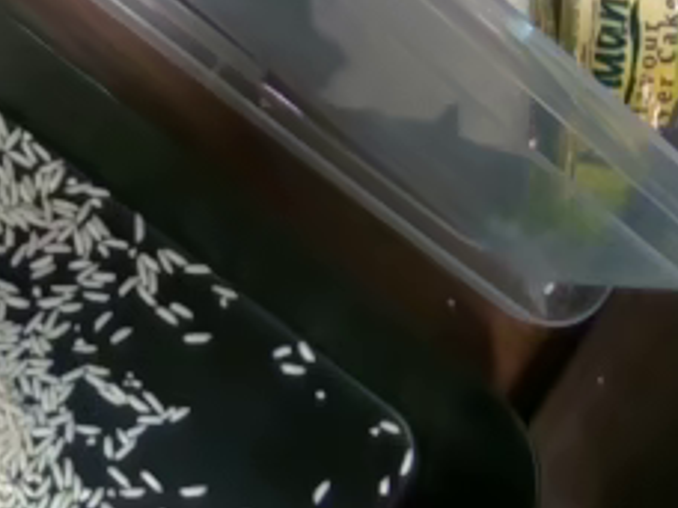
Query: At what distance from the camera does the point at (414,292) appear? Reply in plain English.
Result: 0.270 m, roughly.
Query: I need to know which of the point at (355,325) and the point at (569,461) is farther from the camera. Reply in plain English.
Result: The point at (569,461), by depth.
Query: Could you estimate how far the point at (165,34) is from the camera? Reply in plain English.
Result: Looks like 0.244 m.
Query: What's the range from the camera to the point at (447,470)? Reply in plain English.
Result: I'd estimate 0.258 m.
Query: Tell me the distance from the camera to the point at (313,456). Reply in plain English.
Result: Around 0.254 m.
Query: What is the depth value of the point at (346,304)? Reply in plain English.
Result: Close to 0.238 m.
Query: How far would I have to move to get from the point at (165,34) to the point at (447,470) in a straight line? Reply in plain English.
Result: About 0.133 m.
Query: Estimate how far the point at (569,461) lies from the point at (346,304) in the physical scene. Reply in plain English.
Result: My estimate is 0.088 m.
